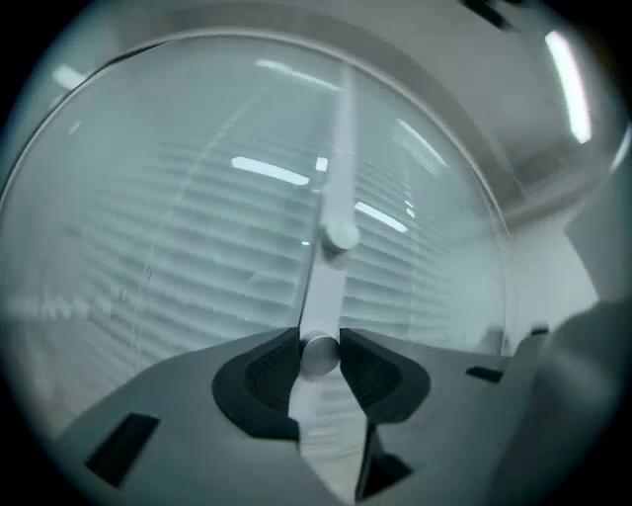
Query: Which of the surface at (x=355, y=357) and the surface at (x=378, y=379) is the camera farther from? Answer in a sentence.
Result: My answer is the surface at (x=355, y=357).
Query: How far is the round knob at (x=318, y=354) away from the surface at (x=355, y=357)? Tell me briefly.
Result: 0.029 m
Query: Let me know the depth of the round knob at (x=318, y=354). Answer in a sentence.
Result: The depth is 0.095 m.
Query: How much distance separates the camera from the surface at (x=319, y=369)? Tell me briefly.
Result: Maybe 0.094 m.
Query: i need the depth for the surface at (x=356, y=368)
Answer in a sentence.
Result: It's roughly 0.075 m from the lens.
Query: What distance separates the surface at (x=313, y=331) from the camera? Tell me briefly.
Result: Roughly 0.104 m from the viewpoint.
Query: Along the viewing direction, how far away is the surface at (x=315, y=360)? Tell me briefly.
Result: About 0.094 m from the camera.
